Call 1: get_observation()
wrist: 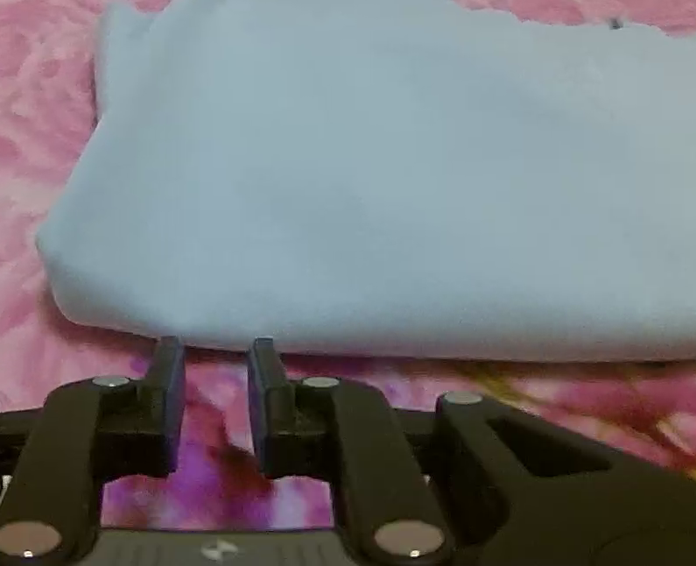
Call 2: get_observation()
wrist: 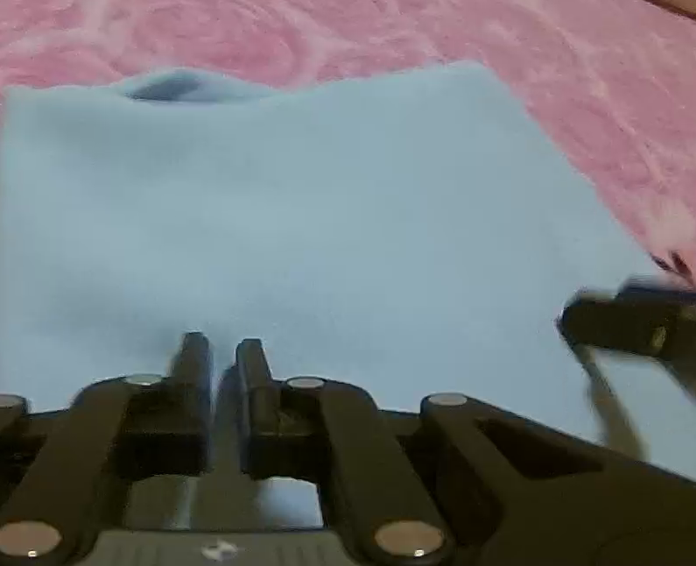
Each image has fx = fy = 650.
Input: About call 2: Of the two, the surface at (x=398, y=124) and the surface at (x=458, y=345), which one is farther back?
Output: The surface at (x=398, y=124), I'd say.
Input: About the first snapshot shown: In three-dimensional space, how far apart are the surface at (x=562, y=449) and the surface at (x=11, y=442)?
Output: About 7.7 cm apart.
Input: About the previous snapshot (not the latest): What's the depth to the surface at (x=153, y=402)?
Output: About 10.0 cm.
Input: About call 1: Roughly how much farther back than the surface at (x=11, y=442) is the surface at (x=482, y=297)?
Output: Looks like 14.0 cm.
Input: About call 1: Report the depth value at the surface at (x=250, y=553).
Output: That's 6.2 cm.
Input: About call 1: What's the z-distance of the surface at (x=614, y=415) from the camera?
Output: 23.2 cm from the camera.
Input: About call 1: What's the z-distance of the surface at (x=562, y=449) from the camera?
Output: It's about 8.4 cm away.
